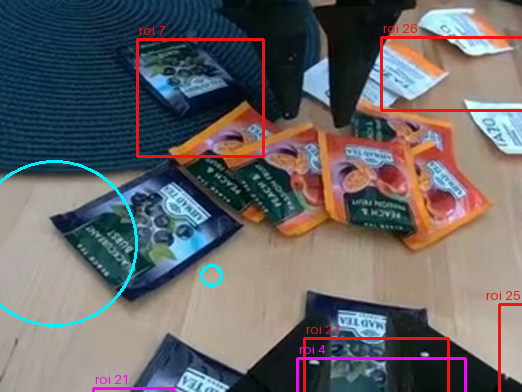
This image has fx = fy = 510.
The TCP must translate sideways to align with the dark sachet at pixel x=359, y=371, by 1.8 centimeters right.
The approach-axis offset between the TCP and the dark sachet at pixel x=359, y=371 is 10.8 centimeters.
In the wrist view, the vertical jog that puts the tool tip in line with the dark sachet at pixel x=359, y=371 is 8.0 centimeters down.
